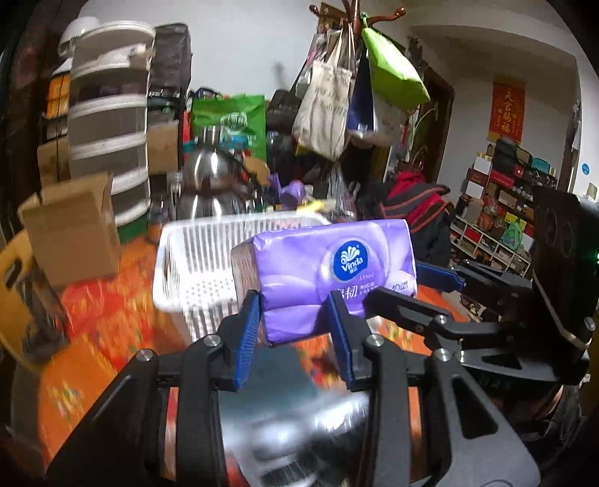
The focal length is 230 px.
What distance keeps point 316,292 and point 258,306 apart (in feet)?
0.10

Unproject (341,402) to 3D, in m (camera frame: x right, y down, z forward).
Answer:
(0.061, 0.210, 0.232)

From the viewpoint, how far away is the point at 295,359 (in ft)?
0.94

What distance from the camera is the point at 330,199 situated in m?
0.84

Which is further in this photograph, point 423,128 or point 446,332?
point 423,128

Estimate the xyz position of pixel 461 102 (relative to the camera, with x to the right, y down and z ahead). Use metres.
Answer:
(2.270, -1.824, 2.085)

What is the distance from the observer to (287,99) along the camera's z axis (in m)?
1.24

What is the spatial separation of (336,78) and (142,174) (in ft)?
2.48

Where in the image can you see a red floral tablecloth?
(93,321)

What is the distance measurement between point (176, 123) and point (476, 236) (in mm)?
2995

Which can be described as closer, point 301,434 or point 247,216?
point 301,434

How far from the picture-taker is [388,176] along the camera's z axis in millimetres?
2196

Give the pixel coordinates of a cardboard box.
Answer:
(71, 228)

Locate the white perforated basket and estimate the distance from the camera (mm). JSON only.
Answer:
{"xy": [198, 262], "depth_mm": 418}

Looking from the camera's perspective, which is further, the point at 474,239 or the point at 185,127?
the point at 474,239

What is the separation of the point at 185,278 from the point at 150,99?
2.583 ft

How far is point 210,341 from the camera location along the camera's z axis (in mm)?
73

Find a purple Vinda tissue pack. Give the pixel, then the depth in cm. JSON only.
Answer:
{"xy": [330, 277], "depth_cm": 12.2}

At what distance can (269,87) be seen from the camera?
4.109 ft

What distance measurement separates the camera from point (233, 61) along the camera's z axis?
1.06m

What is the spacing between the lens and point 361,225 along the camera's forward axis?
133mm

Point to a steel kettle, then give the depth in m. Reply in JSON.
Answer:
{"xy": [210, 187], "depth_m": 0.437}
